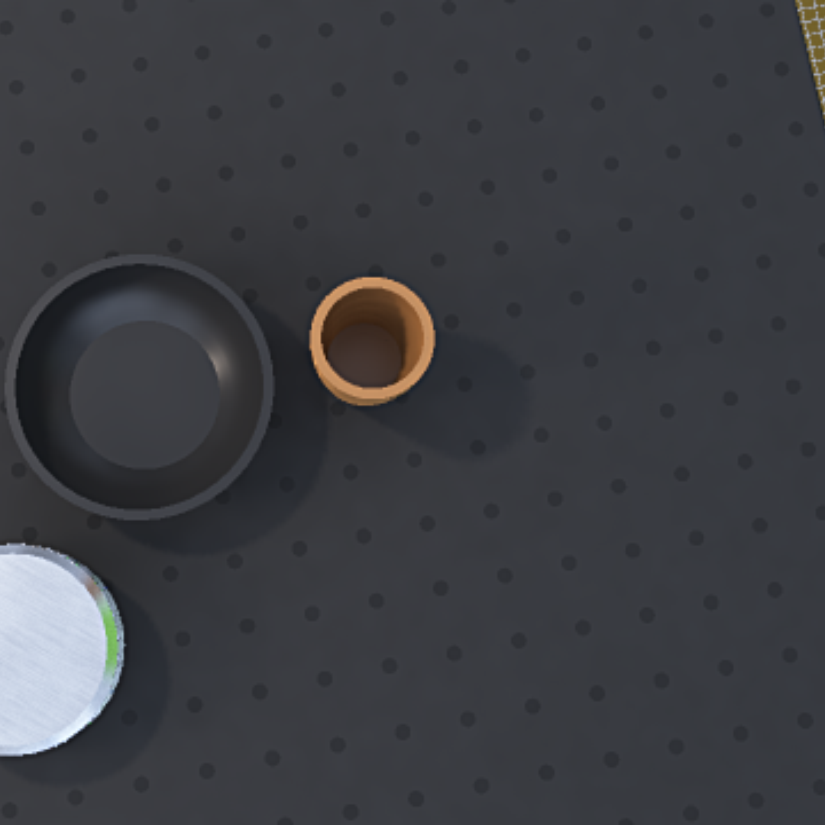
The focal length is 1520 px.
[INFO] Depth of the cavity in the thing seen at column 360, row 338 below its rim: 5.6 centimetres
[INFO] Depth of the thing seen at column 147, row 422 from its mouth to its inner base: 2.7 centimetres
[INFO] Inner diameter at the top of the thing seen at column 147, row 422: 10.3 centimetres
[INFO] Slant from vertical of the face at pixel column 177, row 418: 90°
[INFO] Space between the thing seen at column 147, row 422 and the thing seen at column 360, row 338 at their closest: 1.7 centimetres
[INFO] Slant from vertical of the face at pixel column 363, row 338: 89°
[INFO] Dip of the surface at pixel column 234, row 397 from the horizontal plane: 40°
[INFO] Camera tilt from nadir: 9°
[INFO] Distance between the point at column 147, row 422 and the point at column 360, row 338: 10.0 centimetres
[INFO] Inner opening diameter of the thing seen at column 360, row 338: 4.1 centimetres
